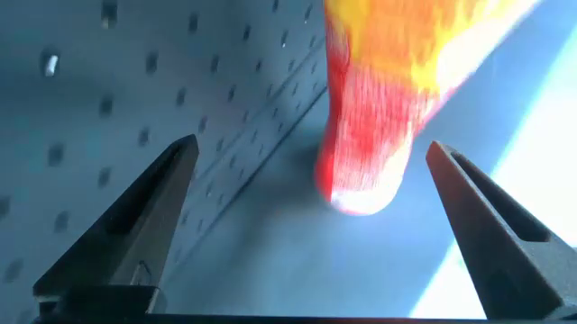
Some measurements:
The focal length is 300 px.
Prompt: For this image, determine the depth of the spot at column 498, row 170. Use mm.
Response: 234

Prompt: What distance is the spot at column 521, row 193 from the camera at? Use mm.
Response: 224

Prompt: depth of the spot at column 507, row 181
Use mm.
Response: 229

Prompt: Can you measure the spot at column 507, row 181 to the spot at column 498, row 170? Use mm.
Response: 10

